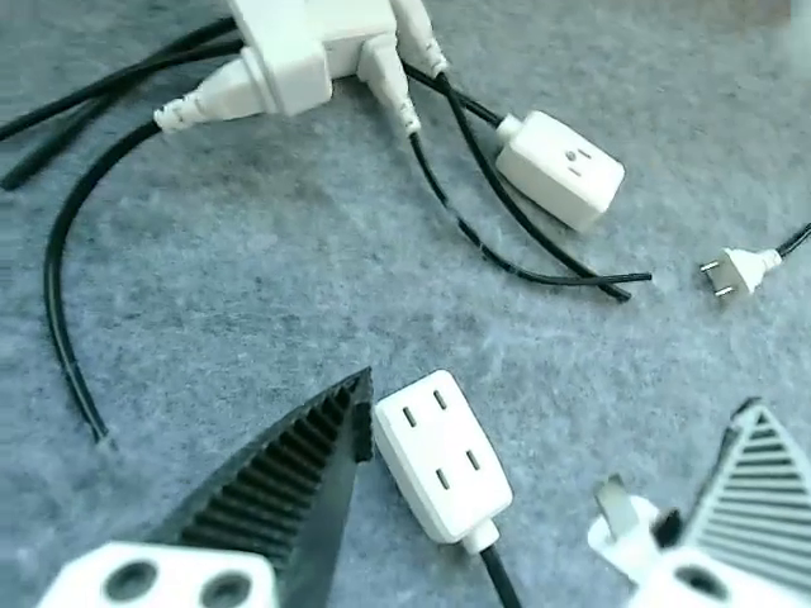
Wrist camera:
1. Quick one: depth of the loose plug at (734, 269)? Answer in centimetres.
approx. 25.4cm
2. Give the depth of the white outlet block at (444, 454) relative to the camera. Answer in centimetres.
approx. 18.3cm
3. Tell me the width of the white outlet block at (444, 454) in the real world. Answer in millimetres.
approx. 32mm
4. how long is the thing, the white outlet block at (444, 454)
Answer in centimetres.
approx. 5.6cm
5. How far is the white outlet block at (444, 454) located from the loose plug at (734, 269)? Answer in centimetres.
approx. 16.4cm
